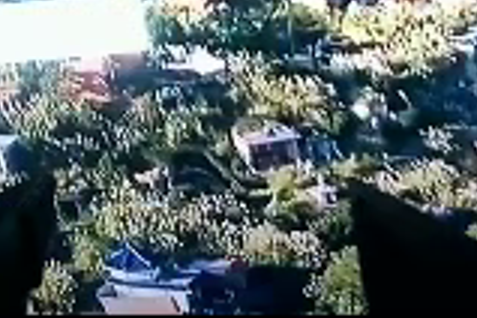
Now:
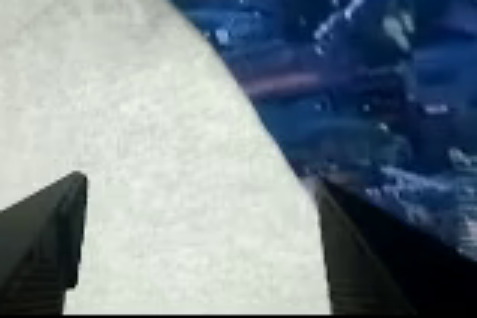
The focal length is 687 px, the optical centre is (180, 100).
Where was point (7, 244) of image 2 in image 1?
on the gripper
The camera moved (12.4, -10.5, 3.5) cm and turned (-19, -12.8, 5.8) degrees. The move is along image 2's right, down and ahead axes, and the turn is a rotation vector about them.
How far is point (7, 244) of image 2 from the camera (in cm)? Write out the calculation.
Match in image 1: it moves with the camera, so can't triangulate
Estimated depth ≈ 14.4 cm
